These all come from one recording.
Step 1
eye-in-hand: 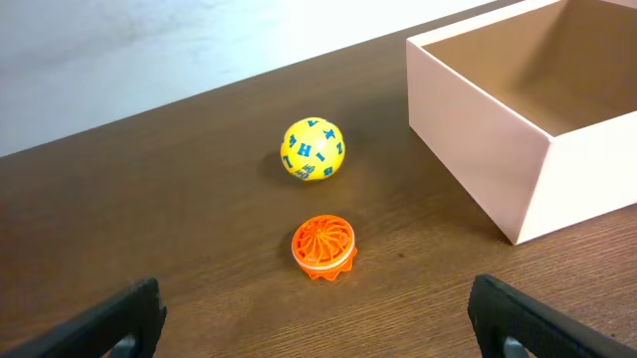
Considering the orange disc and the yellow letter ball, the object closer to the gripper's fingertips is the orange disc.
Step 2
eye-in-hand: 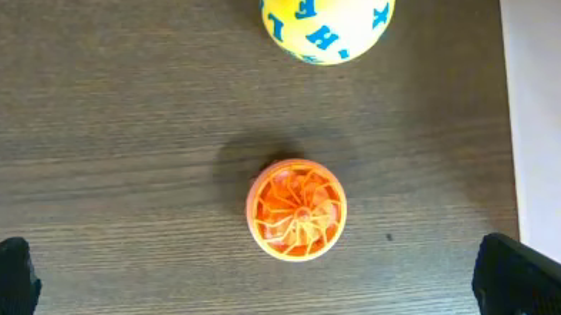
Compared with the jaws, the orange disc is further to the right in the image.
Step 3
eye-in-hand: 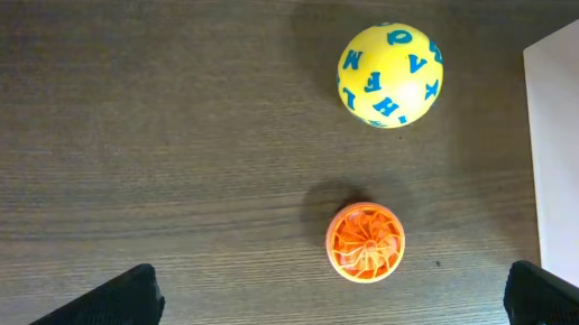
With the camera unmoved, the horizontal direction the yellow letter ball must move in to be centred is left.
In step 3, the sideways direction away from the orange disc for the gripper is left.
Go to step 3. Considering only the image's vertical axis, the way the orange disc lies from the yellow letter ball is down.
